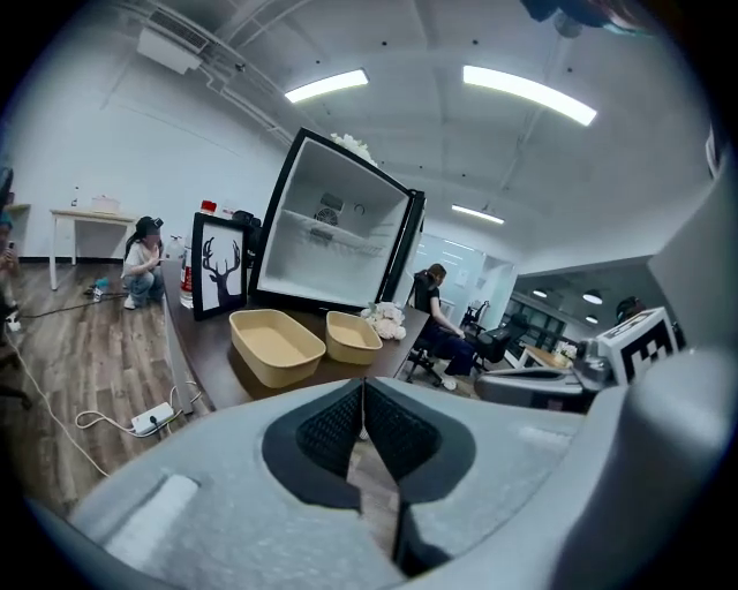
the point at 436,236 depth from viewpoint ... 15.3 ft
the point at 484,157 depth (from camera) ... 8.4 ft
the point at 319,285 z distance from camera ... 2.2 ft
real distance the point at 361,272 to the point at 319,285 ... 0.6 ft
